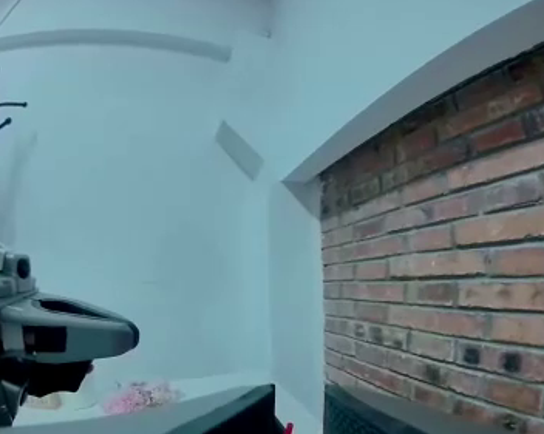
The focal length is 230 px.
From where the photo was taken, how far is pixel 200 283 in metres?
0.759

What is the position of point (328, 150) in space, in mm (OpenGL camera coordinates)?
(148, 183, -630)

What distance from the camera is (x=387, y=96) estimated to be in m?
0.421

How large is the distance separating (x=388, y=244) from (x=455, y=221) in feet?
0.571

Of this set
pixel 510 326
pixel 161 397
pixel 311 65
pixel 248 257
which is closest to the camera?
pixel 510 326

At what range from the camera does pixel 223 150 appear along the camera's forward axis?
92.5cm

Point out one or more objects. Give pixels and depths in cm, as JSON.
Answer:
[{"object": "pen", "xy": [288, 433], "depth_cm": 18.4}]

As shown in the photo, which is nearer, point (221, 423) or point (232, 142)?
point (221, 423)

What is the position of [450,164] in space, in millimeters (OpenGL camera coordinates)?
(350, 124, -400)

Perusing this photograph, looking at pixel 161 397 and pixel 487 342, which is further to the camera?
pixel 161 397

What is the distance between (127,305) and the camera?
2.208 ft

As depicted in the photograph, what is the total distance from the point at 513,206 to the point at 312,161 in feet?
1.683

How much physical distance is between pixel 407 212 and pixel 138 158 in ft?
2.878

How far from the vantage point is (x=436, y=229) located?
0.411 metres

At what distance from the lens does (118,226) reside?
2.417 ft

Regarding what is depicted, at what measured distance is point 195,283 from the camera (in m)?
0.755

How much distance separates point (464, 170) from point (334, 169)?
43.4cm

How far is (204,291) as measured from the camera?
75.7 centimetres
